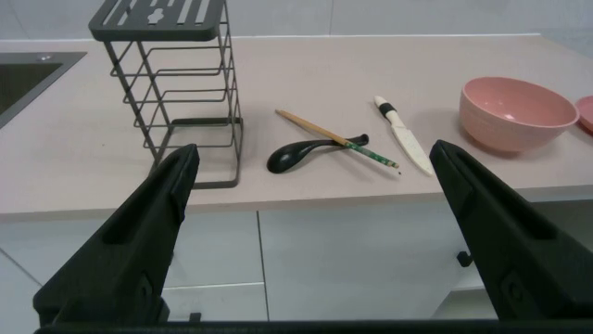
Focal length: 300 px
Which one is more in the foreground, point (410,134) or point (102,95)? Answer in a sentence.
Of point (102,95) and point (410,134), the one nearer the lens is point (410,134).
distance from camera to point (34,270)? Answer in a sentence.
From the viewpoint of this photo, point (34,270) is 48.3 cm away.
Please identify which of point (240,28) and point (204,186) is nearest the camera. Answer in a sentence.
Of point (240,28) and point (204,186), the shallower in depth is point (204,186).
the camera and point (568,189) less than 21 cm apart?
nope
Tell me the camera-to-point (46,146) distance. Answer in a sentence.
Point (46,146) appears at a camera distance of 45.3 cm.
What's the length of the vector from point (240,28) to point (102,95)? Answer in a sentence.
The distance separating point (240,28) and point (102,95) is roughly 38.9 cm.
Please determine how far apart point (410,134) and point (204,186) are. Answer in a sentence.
A straight line from point (410,134) to point (204,186) would be 31.9 cm long.
